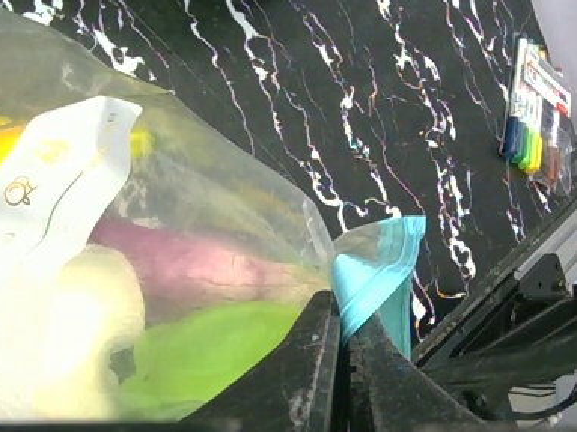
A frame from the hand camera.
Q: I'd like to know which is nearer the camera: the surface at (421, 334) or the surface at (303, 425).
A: the surface at (303, 425)
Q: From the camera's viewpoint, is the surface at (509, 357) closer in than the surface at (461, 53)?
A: yep
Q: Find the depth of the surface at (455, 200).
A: 572 millimeters
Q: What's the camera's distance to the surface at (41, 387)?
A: 192 millimeters
